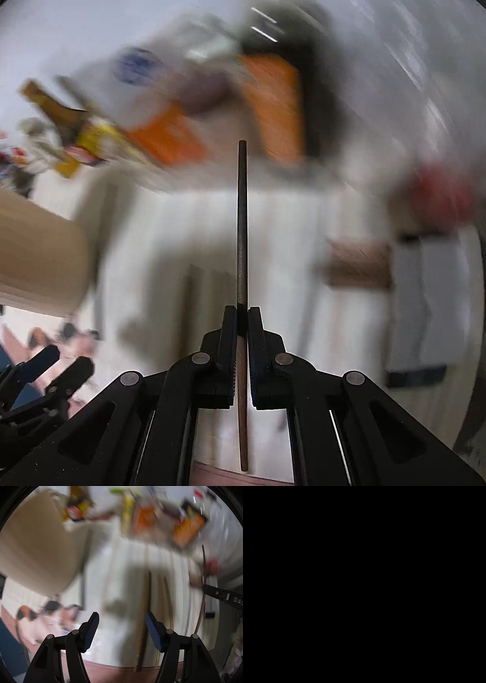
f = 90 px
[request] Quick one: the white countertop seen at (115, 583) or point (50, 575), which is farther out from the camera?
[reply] The white countertop seen at (115, 583), by depth.
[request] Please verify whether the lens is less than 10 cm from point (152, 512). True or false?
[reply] False
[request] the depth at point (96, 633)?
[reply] The depth is 17.0 cm.
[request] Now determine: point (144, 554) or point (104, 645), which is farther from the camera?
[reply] Looks like point (144, 554).
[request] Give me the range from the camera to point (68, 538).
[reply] Maybe 13.7 cm.
